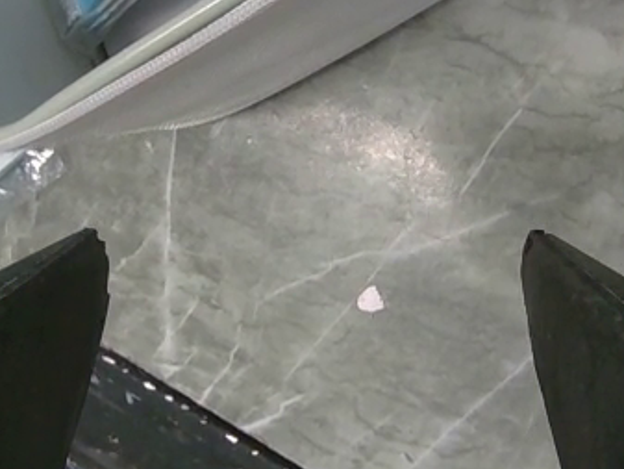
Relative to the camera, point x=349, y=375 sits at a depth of 25.7cm.
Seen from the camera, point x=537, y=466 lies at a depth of 23.1cm.
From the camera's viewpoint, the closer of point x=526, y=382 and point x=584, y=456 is point x=584, y=456.
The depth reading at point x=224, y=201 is 26.7cm.
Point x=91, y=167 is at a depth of 29.5cm.
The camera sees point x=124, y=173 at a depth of 28.7cm.
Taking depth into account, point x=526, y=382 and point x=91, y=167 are 18.4cm apart.
